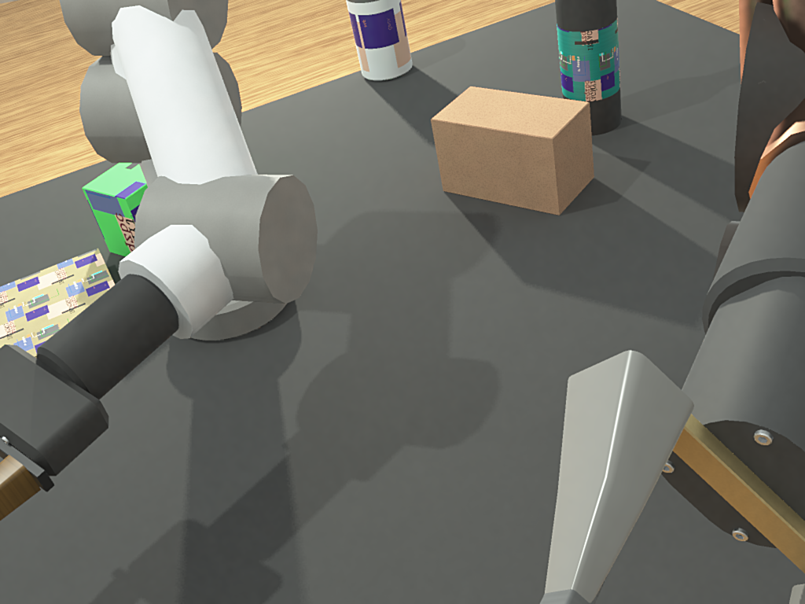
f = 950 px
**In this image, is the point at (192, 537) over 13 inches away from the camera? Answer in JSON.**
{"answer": true}

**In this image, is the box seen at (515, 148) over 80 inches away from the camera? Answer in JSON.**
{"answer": false}

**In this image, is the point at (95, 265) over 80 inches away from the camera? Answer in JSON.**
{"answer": false}

